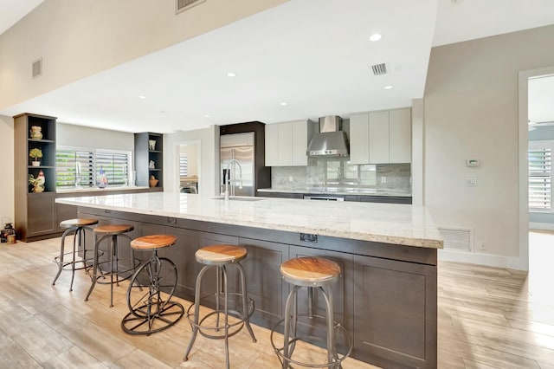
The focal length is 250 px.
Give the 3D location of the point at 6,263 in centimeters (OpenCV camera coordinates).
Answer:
(-371, 109, 349)

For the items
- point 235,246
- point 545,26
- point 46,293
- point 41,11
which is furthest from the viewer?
point 41,11

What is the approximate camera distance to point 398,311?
1.49m

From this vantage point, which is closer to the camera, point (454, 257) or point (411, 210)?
point (411, 210)

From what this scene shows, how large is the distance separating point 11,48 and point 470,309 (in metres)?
7.41

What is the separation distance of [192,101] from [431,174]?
374 centimetres

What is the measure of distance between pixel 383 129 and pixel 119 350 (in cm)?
438

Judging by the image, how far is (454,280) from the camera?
2973 millimetres

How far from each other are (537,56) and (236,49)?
3.81m

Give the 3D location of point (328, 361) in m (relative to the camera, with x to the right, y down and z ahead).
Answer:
(0.27, 0.93, 1.34)

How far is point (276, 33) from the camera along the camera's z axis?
2018mm

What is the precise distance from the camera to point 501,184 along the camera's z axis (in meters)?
3.39

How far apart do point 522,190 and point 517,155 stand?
450 mm

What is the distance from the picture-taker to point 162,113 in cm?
465

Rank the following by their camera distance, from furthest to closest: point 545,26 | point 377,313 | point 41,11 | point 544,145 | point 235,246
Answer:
1. point 544,145
2. point 41,11
3. point 545,26
4. point 235,246
5. point 377,313

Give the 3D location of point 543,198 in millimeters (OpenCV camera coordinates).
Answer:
(6381, 342, 6105)

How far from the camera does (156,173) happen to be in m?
6.96

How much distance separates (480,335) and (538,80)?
3.65 meters

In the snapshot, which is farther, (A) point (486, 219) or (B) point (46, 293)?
(A) point (486, 219)

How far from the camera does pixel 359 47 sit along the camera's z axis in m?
2.21

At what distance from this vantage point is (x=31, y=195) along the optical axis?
464cm

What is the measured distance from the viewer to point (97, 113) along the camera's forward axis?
4602 millimetres

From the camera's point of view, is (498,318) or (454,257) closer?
(498,318)
